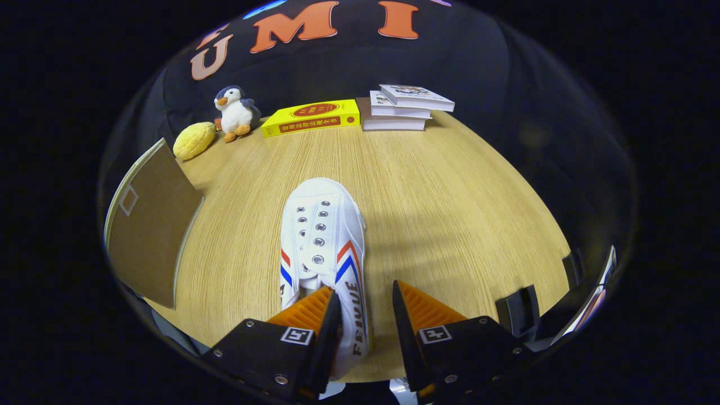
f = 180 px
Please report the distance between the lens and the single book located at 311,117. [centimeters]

39.4

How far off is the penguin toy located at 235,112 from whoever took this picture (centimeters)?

37.8

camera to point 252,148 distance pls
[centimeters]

37.7

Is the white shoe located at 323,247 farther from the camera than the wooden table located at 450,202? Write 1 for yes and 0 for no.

0

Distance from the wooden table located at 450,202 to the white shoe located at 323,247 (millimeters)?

193

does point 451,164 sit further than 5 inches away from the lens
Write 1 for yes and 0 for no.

1

